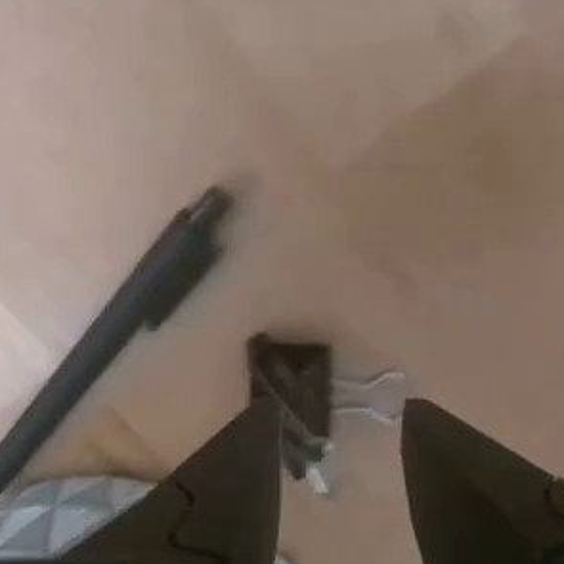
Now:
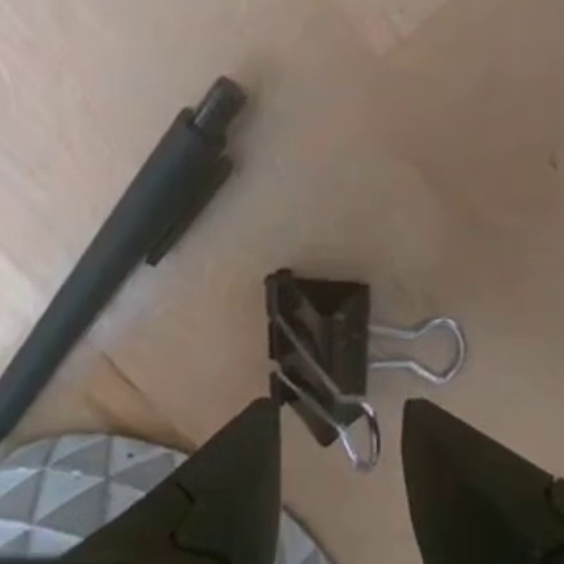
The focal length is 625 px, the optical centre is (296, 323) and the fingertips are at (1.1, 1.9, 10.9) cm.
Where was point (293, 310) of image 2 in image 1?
[270, 367]
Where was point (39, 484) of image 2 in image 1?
[50, 520]
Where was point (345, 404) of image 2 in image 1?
[314, 444]
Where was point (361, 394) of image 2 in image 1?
[326, 436]
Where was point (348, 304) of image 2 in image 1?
[314, 363]
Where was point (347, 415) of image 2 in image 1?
[315, 454]
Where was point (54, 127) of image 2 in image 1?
[66, 220]
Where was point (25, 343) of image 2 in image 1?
[38, 395]
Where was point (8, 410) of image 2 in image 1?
[19, 453]
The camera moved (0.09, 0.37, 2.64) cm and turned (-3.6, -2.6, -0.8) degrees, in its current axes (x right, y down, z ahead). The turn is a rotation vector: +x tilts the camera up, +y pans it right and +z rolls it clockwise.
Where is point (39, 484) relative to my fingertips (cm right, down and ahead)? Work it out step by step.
In image 1: (50, 520)
Lens distortion: small
Corrected for the turn = (50, 520) rotated by (3.6, 2.6, 0.8) degrees = (84, 472)
Parallax in x = 84 - 39 = 45 px
Pixels from centre = 84 - 296 = -212 px
Depth = (focal length · move right - pixels from centre · move ahead) / parallax = (625 · 0.09 - (-212) · 2.64) / 45 = (56.25 - (-559.68)) / 45 = 615.93 / 45 = 13.7 cm
Right of the camera = (x - centre x) · depth / focal length = (39 - 296) · 13.7 / 625 = -5.6 cm
Down from the camera = (y - centre y) · depth / focal length = (484 - 323) · 13.7 / 625 = 3.5 cm
From the fingertips = (right, down, depth) - fingertips = (-5.6, 3.5, 13.7) - (1.1, 1.9, 10.9) = (-6.7, 1.6, 2.8) cm
If I closed now, would that point be between the fingertips? no
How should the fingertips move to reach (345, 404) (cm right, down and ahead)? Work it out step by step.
In image 1: (314, 444)
Lens distortion: small
Corrected for the turn = (314, 444) rotated by (3.6, 2.6, 0.8) degrees = (341, 404)
Parallax in x = 341 - 345 = -4 px, too small to triangulate
Depth by eye ≈ 11.8 cm
Right of the camera = (x - centre x) · depth / focal length = (345 - 296) · 11.8 / 625 = 0.9 cm
Down from the camera = (y - centre y) · depth / focal length = (404 - 323) · 11.8 / 625 = 1.5 cm
From the fingertips = (right, down, depth) - fingertips = (0.9, 1.5, 11.8) - (1.1, 1.9, 10.9) = (-0.2, -0.4, 0.9) cm
If I closed now, would that point be between the fingertips? maybe
